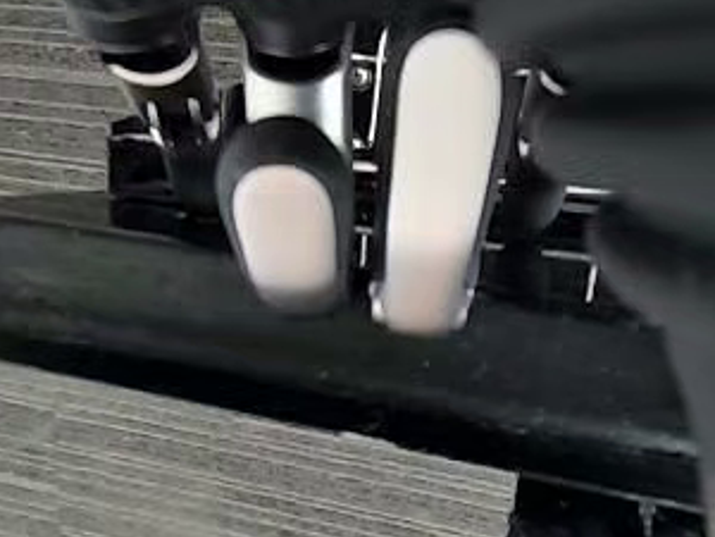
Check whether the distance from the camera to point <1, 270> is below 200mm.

yes

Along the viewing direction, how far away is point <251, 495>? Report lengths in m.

about 0.778m

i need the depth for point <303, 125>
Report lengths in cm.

about 12.2cm

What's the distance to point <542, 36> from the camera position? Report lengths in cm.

about 5.9cm

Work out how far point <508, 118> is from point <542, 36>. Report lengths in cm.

about 3.2cm

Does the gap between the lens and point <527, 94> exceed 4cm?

yes

